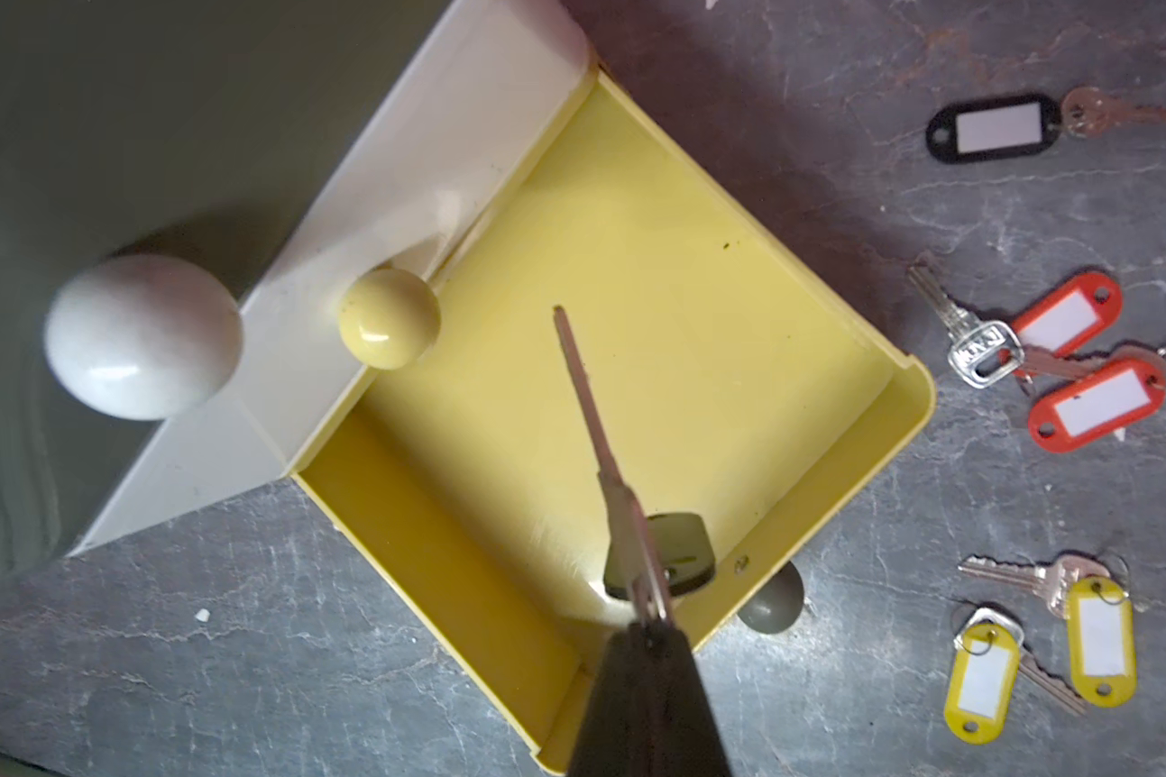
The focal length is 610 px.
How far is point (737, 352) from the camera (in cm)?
26.7
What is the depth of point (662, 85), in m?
0.271
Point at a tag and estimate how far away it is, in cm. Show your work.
Location: (1097, 610)
Endpoints: (1096, 576), (1105, 707)
Apparent size = sqrt((1105 - 1096)**2 + (707 - 576)**2) = 131 px
Real size ~ 5.0 cm
Distance = focal length * real size / apparent size = 610 * 5.0 / 131 = 23.3 cm
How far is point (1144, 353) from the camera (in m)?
0.232
